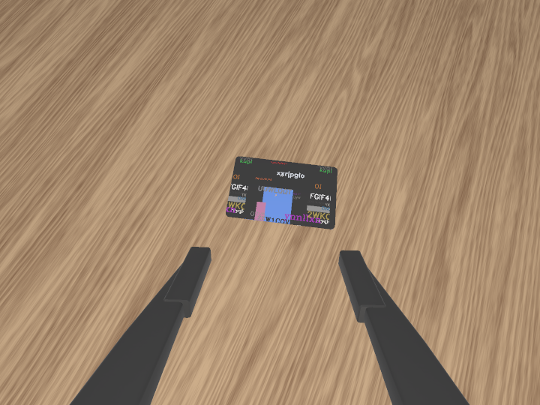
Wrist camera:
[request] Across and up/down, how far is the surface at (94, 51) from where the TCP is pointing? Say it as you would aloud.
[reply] eighteen centimetres left, eleven centimetres up
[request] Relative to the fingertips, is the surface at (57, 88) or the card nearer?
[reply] the card
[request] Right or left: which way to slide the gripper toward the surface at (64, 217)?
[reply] left
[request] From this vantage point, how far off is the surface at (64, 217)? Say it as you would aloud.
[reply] twenty-two centimetres
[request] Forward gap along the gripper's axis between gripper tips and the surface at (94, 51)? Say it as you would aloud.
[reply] nineteen centimetres
